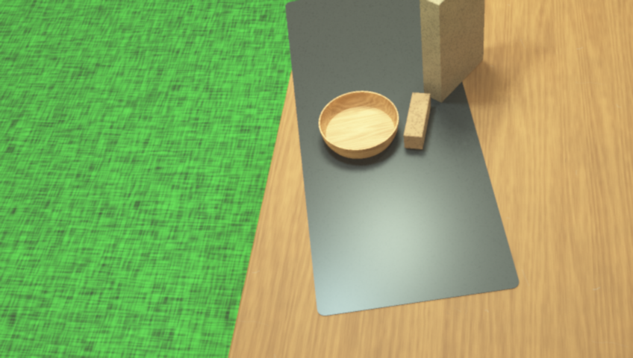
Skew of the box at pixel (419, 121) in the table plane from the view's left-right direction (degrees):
78 degrees
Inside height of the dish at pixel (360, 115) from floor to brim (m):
0.022 m
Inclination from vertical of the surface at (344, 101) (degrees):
11 degrees
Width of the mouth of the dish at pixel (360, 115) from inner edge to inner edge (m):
0.100 m
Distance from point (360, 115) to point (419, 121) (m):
0.087 m
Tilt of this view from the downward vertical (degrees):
40 degrees
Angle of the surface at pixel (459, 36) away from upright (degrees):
0 degrees
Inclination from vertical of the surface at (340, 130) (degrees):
90 degrees
